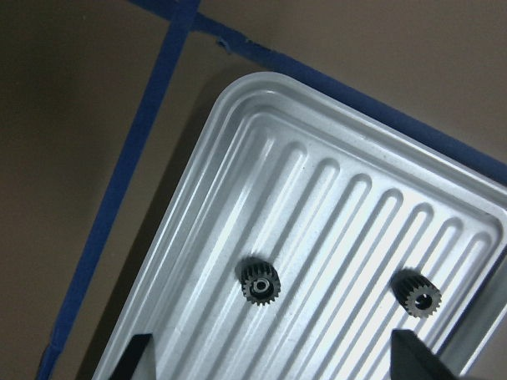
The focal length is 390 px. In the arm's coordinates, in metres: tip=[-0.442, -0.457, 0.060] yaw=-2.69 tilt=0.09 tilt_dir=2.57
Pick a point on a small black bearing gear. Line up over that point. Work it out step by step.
Small black bearing gear: pixel (261, 284)
Spot straight below the gripper: (258, 285)
Offset right in the image ≈ 0.002 m
Offset up in the image ≈ -0.001 m
Image right, in the arm's axes = (cos(yaw), sin(yaw)) = (cos(-2.69), sin(-2.69)) = (-0.900, -0.436)
Image up, in the arm's axes = (-sin(yaw), cos(yaw)) = (0.436, -0.900)
Move = offset right · image right + offset up · image up = 0.002 · (-0.900, -0.436) + (-0.001) · (0.436, -0.900) = (-0.002, 0.000) m
Target = tip + move = (-0.442, -0.457) + (-0.002, 0.000) = (-0.444, -0.457) m
Length of the move = √((-0.002)² + 0.000²) = 0.002 m
Lined up already (within 0.02 m)? 0.002 < 0.02, so yes
